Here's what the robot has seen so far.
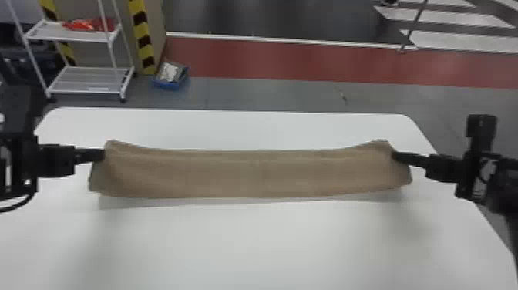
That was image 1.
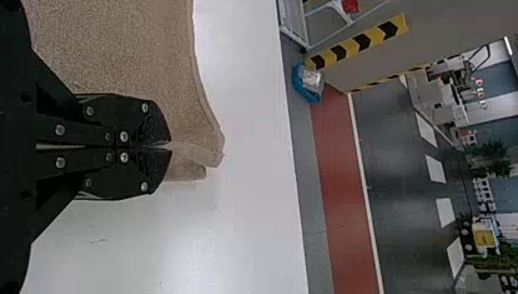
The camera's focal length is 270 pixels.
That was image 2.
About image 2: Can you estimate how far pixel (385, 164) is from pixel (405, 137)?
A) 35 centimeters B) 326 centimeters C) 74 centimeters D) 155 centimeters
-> D) 155 centimeters
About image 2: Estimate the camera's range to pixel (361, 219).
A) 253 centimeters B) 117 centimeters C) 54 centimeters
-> A) 253 centimeters
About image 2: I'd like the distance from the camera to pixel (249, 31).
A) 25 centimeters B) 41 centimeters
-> B) 41 centimeters
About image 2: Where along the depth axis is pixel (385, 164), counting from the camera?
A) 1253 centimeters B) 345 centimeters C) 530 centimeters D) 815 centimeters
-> B) 345 centimeters
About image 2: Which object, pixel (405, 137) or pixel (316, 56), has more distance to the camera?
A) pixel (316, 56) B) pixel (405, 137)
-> B) pixel (405, 137)
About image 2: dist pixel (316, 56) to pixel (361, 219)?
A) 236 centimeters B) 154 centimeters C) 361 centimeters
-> B) 154 centimeters
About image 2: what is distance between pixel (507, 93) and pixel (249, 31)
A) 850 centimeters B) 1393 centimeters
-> B) 1393 centimeters
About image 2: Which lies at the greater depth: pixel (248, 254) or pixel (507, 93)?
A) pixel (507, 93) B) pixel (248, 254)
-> A) pixel (507, 93)
